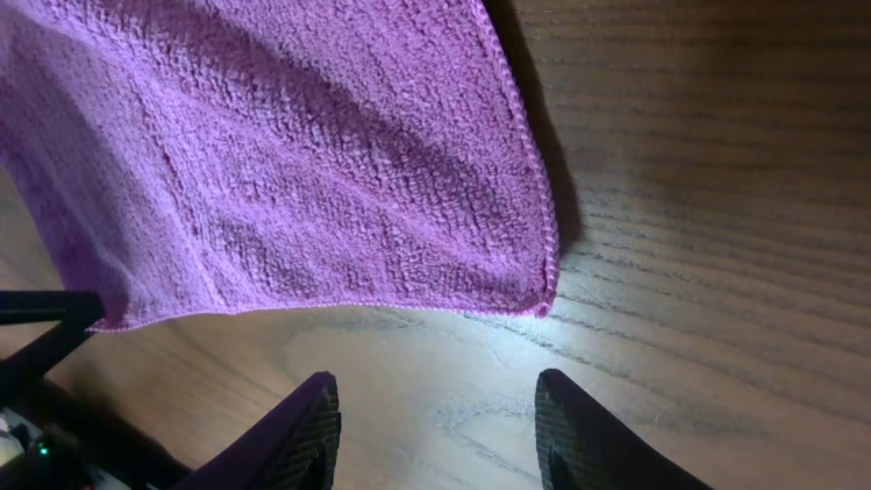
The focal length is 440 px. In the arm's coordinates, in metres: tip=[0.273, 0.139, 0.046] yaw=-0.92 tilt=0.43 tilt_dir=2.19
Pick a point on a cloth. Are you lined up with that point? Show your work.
Cloth: at (282, 97)
Spot straight below the gripper: (501, 295)
Gap right in the image ≈ -0.074 m
Gap up in the image ≈ 0.056 m
Image right, in the arm's axes = (cos(yaw), sin(yaw)) = (cos(-0.92), sin(-0.92)) = (0.606, -0.796)
Image up, in the arm's axes = (-sin(yaw), cos(yaw)) = (0.796, 0.606)
Move = gap right * image right + gap up * image up = -0.074 * (0.606, -0.796) + 0.056 * (0.796, 0.606) = (0.000, 0.093) m
Target = tip + move = (0.273, 0.139) + (0.000, 0.093) = (0.273, 0.232) m
Distance to move = sqrt(0.000^2 + 0.093^2) = 0.093 m
Lined up (within 0.02 m)? 0.093 >= 0.02, so no
